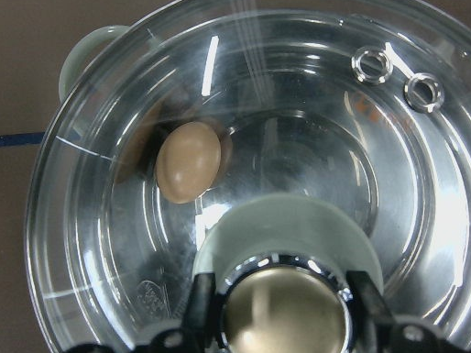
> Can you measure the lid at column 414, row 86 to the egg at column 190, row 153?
142 mm.
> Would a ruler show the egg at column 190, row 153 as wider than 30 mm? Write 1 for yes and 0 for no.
1
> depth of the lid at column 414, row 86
218 mm.
